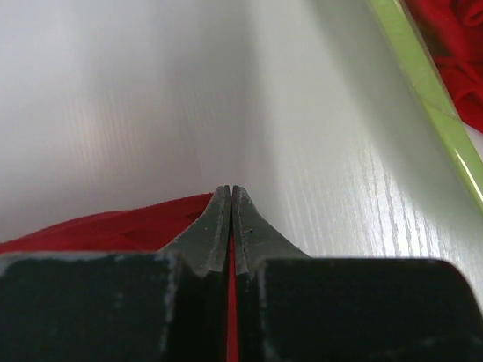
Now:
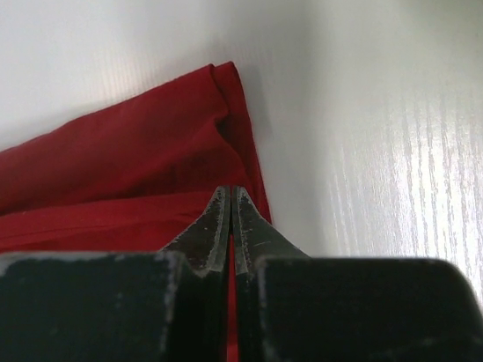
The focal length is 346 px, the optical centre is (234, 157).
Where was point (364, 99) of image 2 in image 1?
hidden
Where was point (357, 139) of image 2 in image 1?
hidden
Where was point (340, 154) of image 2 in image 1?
hidden
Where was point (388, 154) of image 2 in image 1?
hidden
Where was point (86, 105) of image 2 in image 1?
hidden
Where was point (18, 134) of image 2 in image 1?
hidden
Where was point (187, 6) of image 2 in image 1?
hidden
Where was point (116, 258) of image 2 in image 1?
on the gripper
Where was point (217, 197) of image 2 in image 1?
on the gripper
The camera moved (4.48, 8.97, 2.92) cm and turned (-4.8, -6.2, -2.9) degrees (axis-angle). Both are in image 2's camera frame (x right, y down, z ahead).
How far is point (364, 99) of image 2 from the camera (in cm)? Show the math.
Same point in image 1: hidden, so can't triangulate
Depth by eye ≈ 17.5 cm
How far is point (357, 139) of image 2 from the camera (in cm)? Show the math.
Same point in image 1: hidden, so can't triangulate
Depth by eye ≈ 17.8 cm
